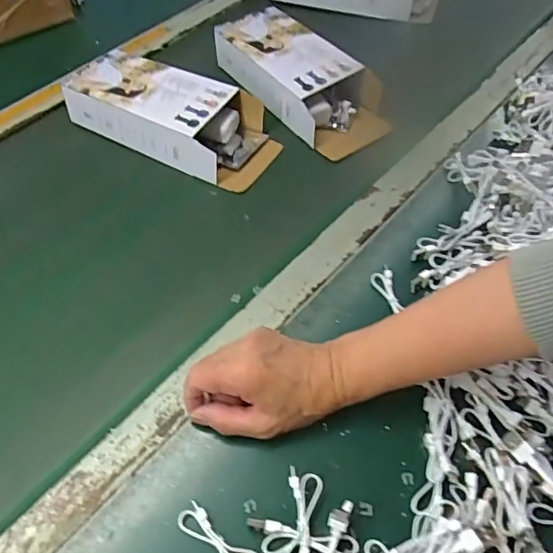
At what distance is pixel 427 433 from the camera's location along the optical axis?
38.3cm

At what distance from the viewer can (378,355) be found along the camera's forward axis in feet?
1.174

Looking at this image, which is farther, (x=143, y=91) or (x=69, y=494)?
(x=143, y=91)

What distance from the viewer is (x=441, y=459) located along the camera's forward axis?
0.363 m

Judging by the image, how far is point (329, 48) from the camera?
619 mm

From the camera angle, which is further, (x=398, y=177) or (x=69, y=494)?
(x=398, y=177)

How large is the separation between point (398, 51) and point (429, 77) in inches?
5.37

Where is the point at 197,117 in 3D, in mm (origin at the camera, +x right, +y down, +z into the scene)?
(-87, -175, 561)

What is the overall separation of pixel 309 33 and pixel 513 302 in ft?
1.534

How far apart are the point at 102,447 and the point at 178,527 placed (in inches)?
3.53

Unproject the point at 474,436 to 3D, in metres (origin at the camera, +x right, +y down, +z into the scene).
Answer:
(0.148, 0.120, 0.383)

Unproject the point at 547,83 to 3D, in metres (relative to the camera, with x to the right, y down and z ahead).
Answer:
(0.314, -0.224, 0.592)

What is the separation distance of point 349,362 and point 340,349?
0.020 m

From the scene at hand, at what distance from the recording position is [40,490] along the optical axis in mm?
382

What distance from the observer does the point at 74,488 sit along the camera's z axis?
1.251 feet

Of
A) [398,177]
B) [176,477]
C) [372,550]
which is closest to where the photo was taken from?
[372,550]

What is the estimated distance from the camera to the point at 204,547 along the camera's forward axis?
0.349 m

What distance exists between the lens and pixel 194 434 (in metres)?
0.396

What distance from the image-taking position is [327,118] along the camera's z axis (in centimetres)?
60.3

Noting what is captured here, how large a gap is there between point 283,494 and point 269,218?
0.282 meters

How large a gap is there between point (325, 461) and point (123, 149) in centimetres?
42.8

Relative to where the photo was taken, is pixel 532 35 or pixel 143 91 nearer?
pixel 143 91

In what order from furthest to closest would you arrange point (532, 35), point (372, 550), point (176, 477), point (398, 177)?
1. point (532, 35)
2. point (398, 177)
3. point (176, 477)
4. point (372, 550)
